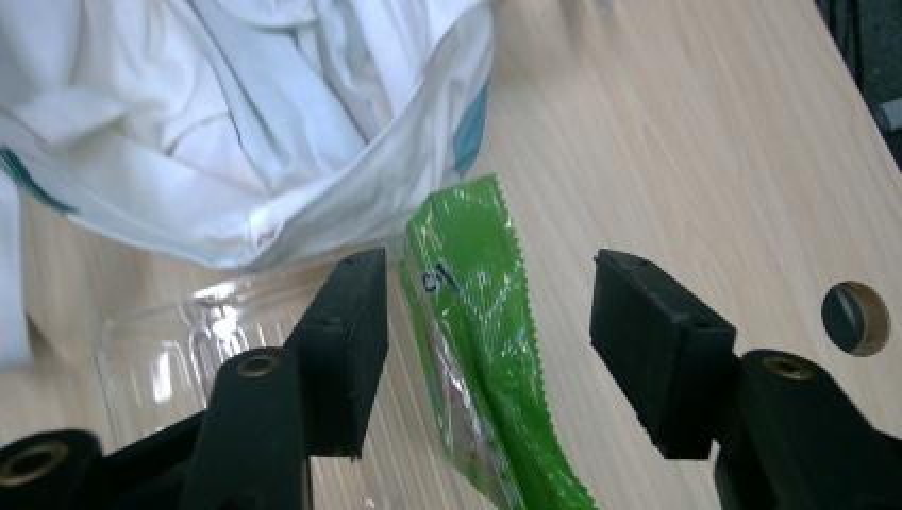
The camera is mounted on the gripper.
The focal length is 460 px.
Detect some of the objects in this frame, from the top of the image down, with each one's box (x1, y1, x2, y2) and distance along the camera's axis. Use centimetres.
white fabric bag: [0, 0, 494, 272]; 26.7 cm
green snack packet: [400, 176, 596, 510]; 13.8 cm
clear plastic tray: [96, 257, 491, 510]; 25.7 cm

